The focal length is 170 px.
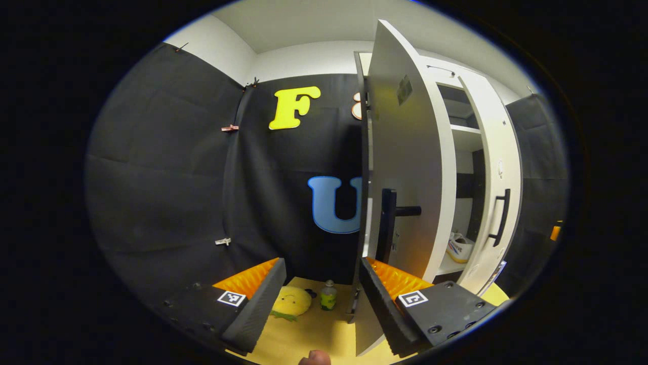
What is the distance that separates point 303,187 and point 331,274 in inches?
23.30

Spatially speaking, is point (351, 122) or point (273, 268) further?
point (351, 122)

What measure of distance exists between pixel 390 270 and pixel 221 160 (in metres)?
0.935

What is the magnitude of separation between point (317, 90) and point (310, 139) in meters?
0.379

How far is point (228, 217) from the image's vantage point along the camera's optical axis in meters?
0.769

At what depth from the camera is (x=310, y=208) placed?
0.829 metres

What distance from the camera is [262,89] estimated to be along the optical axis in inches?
34.74

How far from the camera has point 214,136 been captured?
27.60 inches

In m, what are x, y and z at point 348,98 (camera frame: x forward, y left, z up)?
(0.813, -0.145, 0.561)

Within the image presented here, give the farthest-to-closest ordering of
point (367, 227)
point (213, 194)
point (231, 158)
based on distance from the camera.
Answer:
point (231, 158) → point (213, 194) → point (367, 227)

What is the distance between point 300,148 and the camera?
2.753 ft

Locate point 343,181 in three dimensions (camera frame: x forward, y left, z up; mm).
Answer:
(812, -101, 16)

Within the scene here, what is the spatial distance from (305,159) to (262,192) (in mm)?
304

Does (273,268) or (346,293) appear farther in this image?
(346,293)

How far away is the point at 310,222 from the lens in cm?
82.4

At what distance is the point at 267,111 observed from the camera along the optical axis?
86.0 cm

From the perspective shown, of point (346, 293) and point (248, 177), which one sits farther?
point (248, 177)

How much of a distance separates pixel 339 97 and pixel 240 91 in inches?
27.31

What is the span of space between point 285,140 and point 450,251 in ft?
3.113

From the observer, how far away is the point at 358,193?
79.9 cm

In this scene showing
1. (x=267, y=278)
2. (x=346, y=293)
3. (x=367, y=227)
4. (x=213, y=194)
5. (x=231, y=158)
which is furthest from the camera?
(x=231, y=158)

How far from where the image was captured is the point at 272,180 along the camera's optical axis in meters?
0.834

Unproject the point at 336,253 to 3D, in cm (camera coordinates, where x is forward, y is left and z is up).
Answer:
(80.4, -7.3, -42.6)
